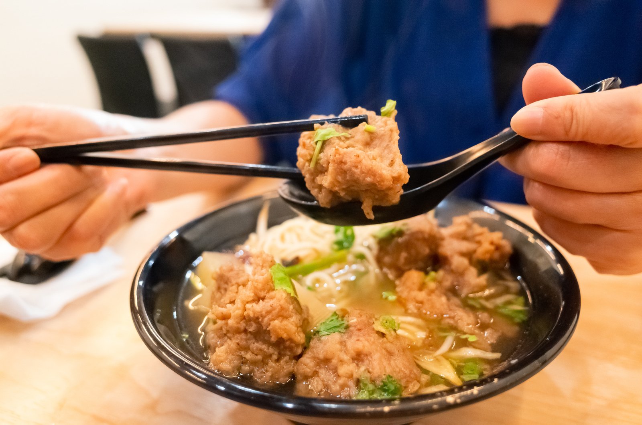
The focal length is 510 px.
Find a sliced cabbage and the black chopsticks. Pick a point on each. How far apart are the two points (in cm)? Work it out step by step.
Sliced cabbage: pixel (472, 354), depth: about 22.7 cm
Black chopsticks: pixel (187, 138), depth: about 22.8 cm
Offset across the image: about 15.8 cm
Depth offset = 22.8 - 22.7 = 0.1 cm
Distance = sqrt(offset across the image^2 + depth offset^2) = sqrt(15.8^2 + 0.1^2) = 15.8 cm
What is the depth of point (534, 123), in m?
0.209
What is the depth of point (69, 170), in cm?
27.4
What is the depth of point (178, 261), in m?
0.275
